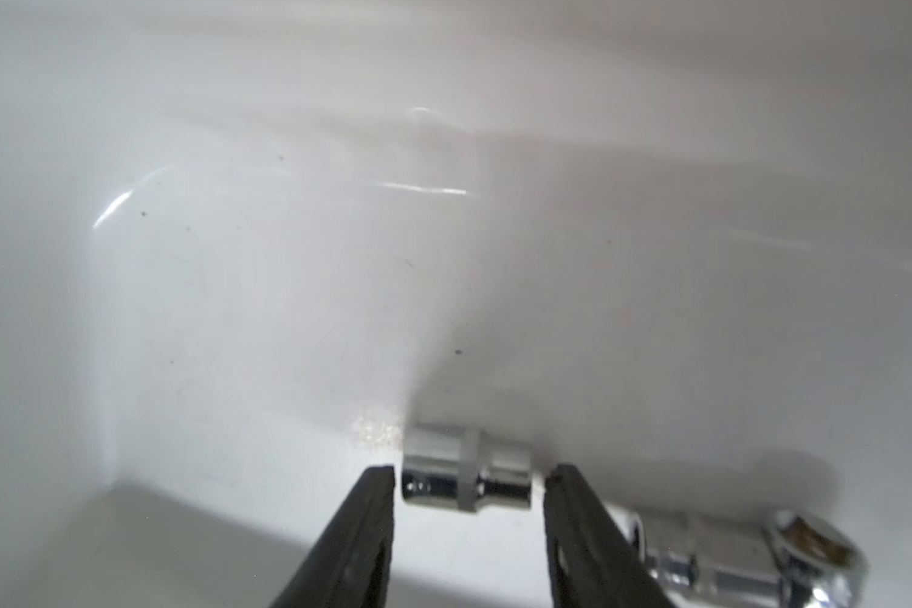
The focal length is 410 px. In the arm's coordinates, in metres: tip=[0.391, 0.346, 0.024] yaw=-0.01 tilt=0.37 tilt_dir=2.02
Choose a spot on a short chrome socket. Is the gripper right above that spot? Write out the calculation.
Short chrome socket: pixel (466, 476)
Going straight down, the gripper lands at: (460, 495)
Gap right in the image ≈ 0.002 m
Gap up in the image ≈ 0.007 m
Image right, in the arm's axes = (cos(yaw), sin(yaw)) = (cos(-0.01), sin(-0.01)) = (1.000, -0.010)
Image up, in the arm's axes = (-sin(yaw), cos(yaw)) = (0.010, 1.000)
Move = gap right * image right + gap up * image up = 0.002 * (1.000, -0.010) + 0.007 * (0.010, 1.000) = (0.002, 0.007) m
Goal = tip + move = (0.391, 0.346) + (0.002, 0.007) = (0.393, 0.353) m
Distance to move = sqrt(0.002^2 + 0.007^2) = 0.007 m
Lined up (within 0.02 m)? 0.007 < 0.02, so yes
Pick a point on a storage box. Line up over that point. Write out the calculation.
Storage box: pixel (251, 309)
Going straight down, the gripper lands at: (460, 495)
Gap right in the image ≈ -0.056 m
Gap up in the image ≈ 0.037 m
Image right, in the arm's axes = (cos(yaw), sin(yaw)) = (cos(-0.01), sin(-0.01)) = (1.000, -0.010)
Image up, in the arm's axes = (-sin(yaw), cos(yaw)) = (0.010, 1.000)
Move = gap right * image right + gap up * image up = -0.056 * (1.000, -0.010) + 0.037 * (0.010, 1.000) = (-0.056, 0.038) m
Goal = tip + move = (0.391, 0.346) + (-0.056, 0.038) = (0.335, 0.384) m
Distance to move = sqrt((-0.056)^2 + 0.038^2) = 0.068 m
Lined up before the move (within 0.02 m)? 0.068 >= 0.02, so no
